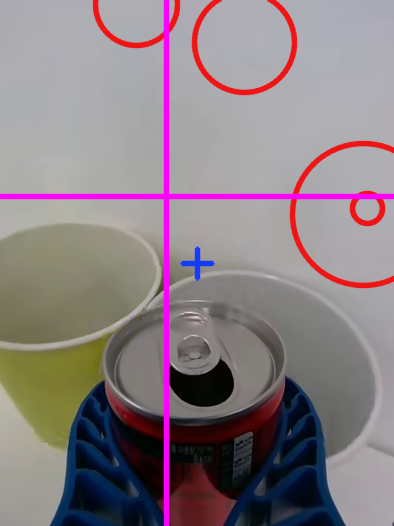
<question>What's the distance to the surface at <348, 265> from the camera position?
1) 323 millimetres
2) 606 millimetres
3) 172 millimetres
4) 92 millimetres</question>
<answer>1</answer>
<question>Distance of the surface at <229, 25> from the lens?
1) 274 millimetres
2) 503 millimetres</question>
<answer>1</answer>
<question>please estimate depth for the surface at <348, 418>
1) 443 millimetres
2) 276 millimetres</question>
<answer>2</answer>
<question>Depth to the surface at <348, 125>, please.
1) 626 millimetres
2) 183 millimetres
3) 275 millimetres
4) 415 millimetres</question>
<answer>3</answer>
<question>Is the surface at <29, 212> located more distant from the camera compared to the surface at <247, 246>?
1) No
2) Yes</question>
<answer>2</answer>
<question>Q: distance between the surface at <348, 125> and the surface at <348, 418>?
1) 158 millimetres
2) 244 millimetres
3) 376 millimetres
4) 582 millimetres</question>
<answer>2</answer>
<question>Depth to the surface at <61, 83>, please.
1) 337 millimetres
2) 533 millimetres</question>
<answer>1</answer>
